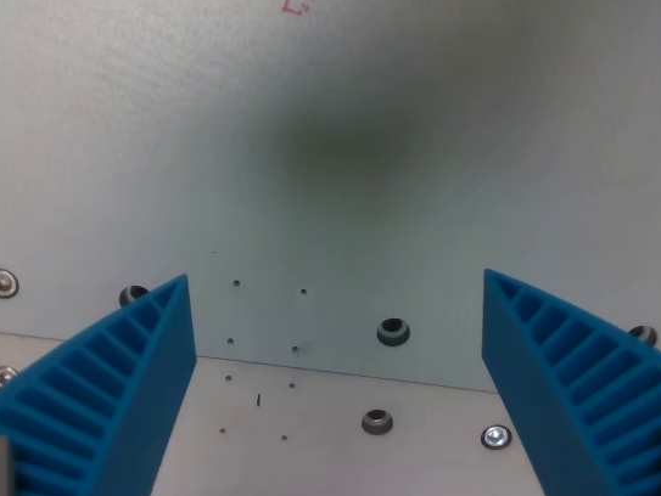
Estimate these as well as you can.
In the real scene, pixel (x=110, y=119) and the screw at (x=1, y=283) are separated by 115 mm, point to point.
Out of pixel (x=315, y=385) and pixel (x=110, y=119), closest to the camera is pixel (x=110, y=119).
The distance from the camera to the screw at (x=1, y=283) comes out to 401 mm.
Looking at pixel (x=555, y=242) and pixel (x=519, y=495), what sits nearer the lens is pixel (x=555, y=242).
The distance from the camera to pixel (x=526, y=84) comes out to 354 mm.
